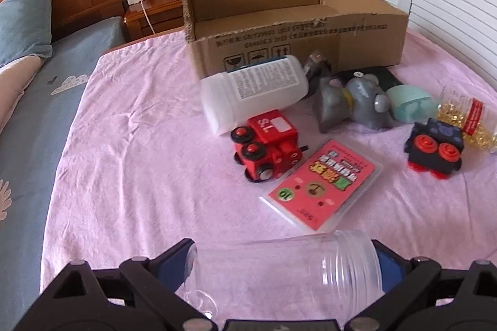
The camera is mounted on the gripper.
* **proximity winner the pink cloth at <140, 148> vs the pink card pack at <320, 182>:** The pink card pack.
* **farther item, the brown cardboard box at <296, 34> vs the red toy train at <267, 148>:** The brown cardboard box.
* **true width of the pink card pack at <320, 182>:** 5.0 cm.
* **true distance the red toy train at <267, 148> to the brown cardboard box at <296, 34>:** 12.8 cm.
